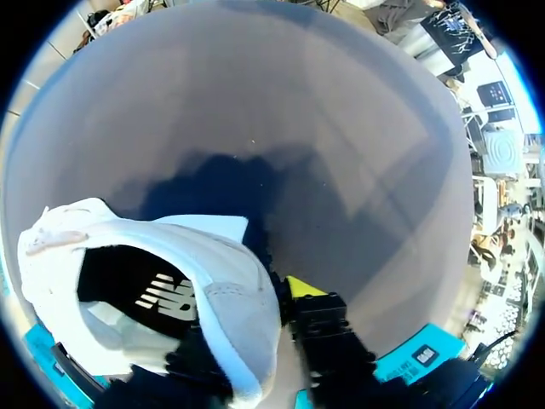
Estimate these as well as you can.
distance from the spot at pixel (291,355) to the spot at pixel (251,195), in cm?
19.8 cm
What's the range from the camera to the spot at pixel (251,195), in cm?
15.0 cm
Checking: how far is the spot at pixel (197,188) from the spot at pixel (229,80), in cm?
10.9 cm
